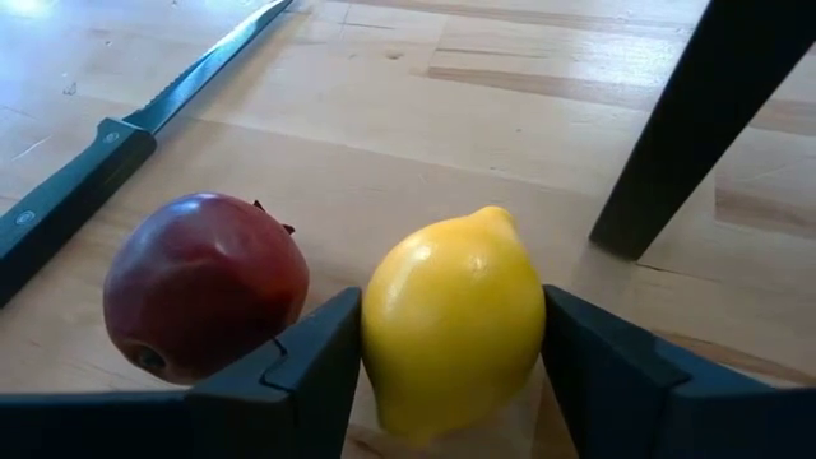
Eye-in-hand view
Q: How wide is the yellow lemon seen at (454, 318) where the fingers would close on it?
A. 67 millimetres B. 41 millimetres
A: B
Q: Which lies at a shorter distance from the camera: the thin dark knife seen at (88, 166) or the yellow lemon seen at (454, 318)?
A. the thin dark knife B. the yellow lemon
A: B
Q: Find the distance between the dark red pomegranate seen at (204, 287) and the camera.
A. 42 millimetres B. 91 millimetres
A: B
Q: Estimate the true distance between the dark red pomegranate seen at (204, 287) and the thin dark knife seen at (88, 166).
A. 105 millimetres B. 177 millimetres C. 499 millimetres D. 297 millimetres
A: A
